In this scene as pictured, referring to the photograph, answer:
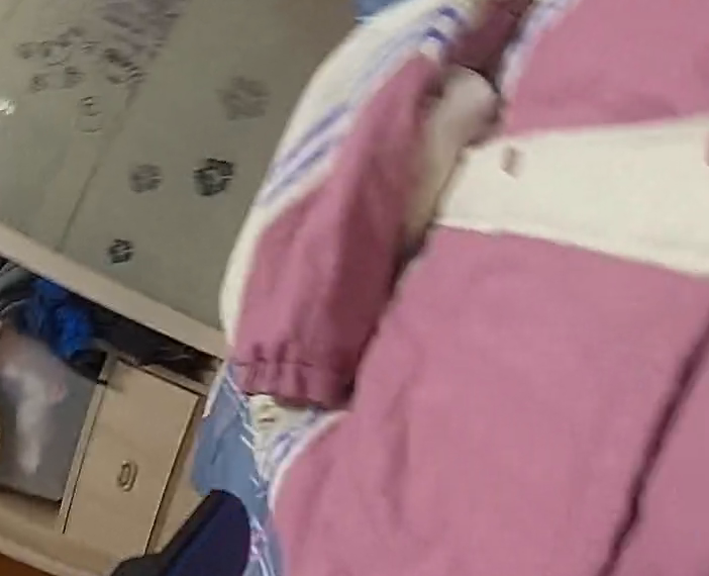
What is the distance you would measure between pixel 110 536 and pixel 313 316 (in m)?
1.156

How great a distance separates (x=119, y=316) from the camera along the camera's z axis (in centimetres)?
119.0

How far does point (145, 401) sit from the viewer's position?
1.260 m

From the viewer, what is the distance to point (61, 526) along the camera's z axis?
4.088ft

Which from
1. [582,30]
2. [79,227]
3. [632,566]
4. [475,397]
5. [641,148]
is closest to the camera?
[632,566]

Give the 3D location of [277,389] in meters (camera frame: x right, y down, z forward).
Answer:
(-0.055, 0.070, 0.431)

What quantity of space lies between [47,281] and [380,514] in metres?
1.103

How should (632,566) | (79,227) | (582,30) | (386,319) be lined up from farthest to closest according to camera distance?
(79,227), (386,319), (582,30), (632,566)

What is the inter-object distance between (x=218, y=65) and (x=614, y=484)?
3.841ft

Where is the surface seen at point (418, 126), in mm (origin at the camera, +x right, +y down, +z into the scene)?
(40, -108, 406)

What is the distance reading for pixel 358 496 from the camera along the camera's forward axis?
11.32 inches

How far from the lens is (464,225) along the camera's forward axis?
1.148 feet

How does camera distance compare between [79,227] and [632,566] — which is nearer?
[632,566]

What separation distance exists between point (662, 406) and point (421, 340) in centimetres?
16.4

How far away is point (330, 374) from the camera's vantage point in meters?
0.412

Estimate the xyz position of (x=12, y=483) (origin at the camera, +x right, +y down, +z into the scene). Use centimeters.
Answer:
(-81.4, 42.0, 123.1)

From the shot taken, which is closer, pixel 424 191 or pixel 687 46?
pixel 687 46

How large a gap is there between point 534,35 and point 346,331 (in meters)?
0.234

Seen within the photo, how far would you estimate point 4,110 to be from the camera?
1.065 meters

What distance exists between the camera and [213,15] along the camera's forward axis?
1143 mm

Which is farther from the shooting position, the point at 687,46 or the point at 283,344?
the point at 283,344

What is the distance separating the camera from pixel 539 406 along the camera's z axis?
195 millimetres

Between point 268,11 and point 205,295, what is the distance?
0.573 meters
